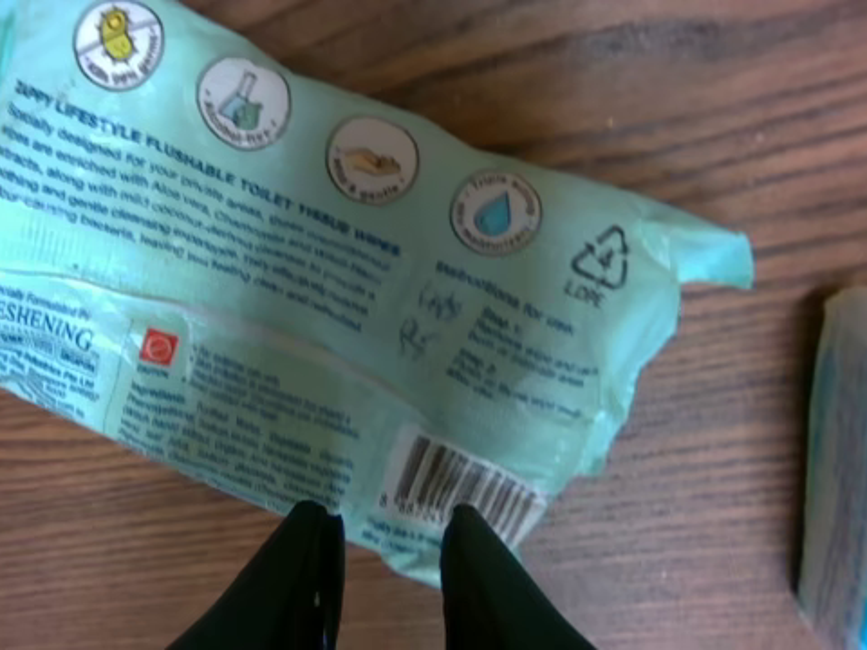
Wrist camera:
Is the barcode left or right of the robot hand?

Compared with the jaws, the barcode is off to the right.

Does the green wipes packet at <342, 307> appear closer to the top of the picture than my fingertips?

Yes.

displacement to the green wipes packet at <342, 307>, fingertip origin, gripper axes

I can touch the green wipes packet at <342, 307> with my fingertips by moving 0.6 centimeters left, 3.2 centimeters up and 1.9 centimeters forward.

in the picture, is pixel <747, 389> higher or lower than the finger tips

In the picture, pixel <747, 389> appears higher than the finger tips.

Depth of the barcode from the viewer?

In camera coordinates, the barcode has a depth of 10.6 centimeters.

